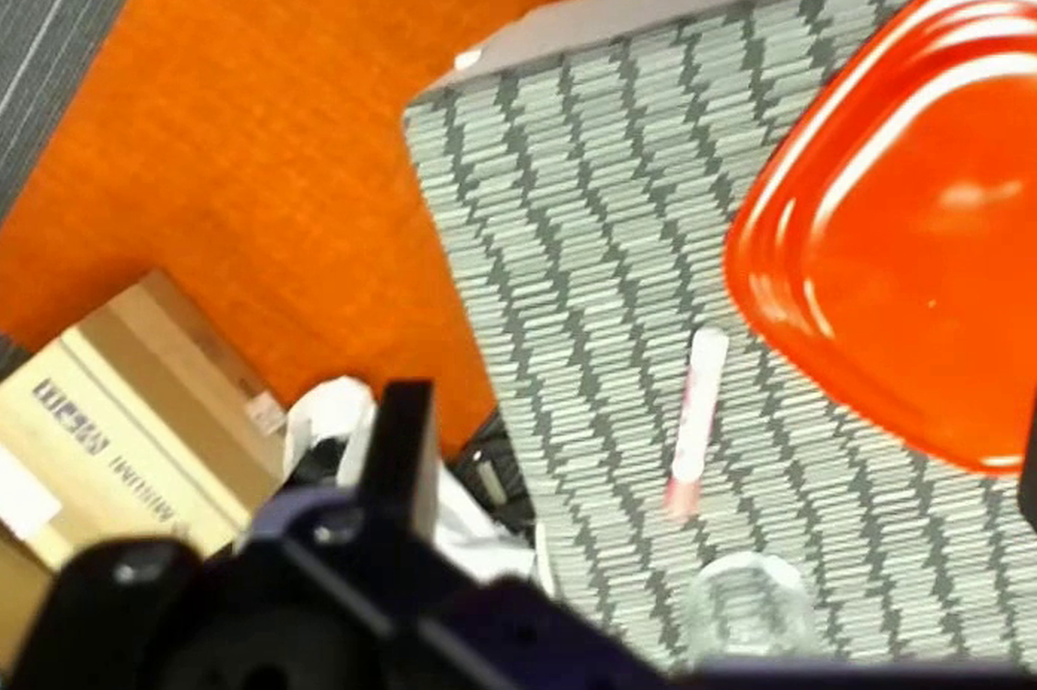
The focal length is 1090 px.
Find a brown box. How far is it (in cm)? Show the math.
Location: (119, 443)
Edges: (24, 542), (240, 357)
Size in the image = sqrt((240 - 24)**2 + (542 - 357)**2) = 284 px
Real size ~ 31.2 cm
Distance = focal length * real size / size in the image = 1090 * 31.2 / 284 = 119.7 cm
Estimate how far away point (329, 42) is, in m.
1.20
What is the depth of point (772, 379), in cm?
63.9
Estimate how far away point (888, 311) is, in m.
0.61
